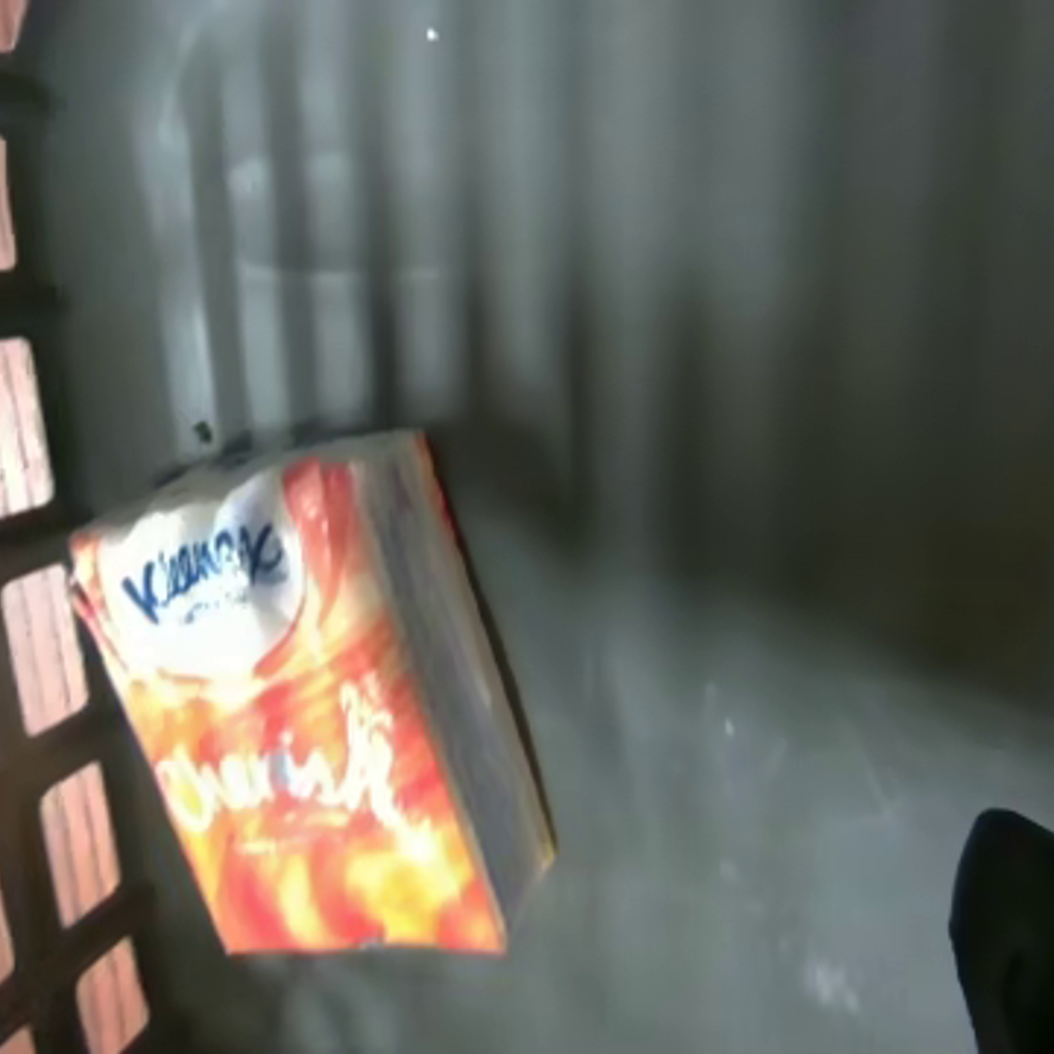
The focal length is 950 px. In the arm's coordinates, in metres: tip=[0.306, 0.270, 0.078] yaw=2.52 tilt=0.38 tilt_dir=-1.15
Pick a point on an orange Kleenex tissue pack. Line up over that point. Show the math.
Orange Kleenex tissue pack: pixel (320, 704)
Where the gripper would land: (560, 649)
Error right in the picture ≈ -0.026 m
Error up in the picture ≈ 0.000 m
Picture right, in the arm's axes = (cos(yaw), sin(yaw)) = (cos(2.52), sin(2.52)) = (-0.813, 0.582)
Picture up, in the arm's axes = (-sin(yaw), cos(yaw)) = (-0.582, -0.813)
Move = error right × picture right + error up × picture up = -0.026 × (-0.813, 0.582) + 0.000 × (-0.582, -0.813) = (0.021, -0.015) m
Goal = tip + move = (0.306, 0.270) + (0.021, -0.015) = (0.327, 0.255) m
Distance to move = √(0.021² + (-0.015)²) = 0.026 m
Already lined up (within 0.02 m)? 0.026 ≥ 0.02, so no
